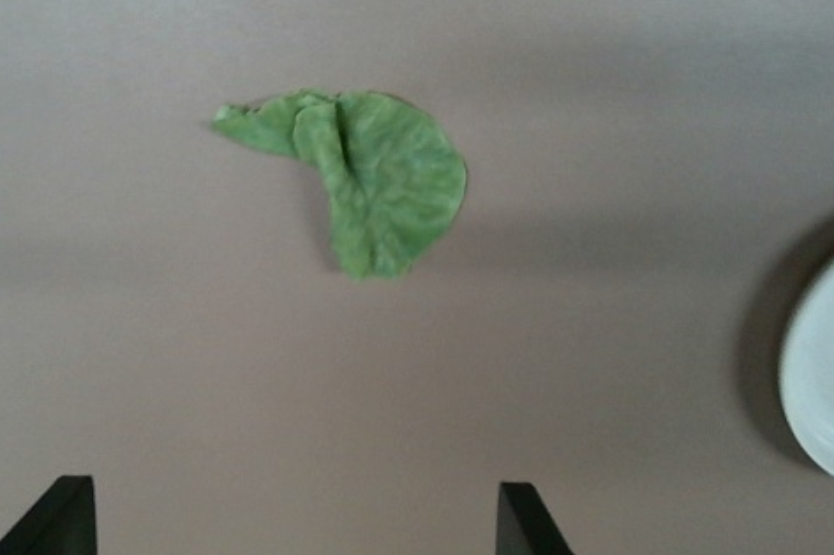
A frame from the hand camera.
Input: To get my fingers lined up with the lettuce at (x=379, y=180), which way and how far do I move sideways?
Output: Right 33 mm.
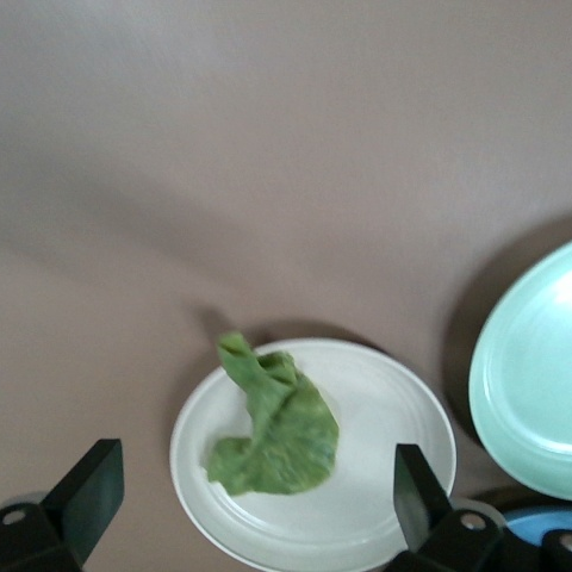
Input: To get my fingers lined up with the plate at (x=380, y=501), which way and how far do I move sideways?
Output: Right 78 mm.
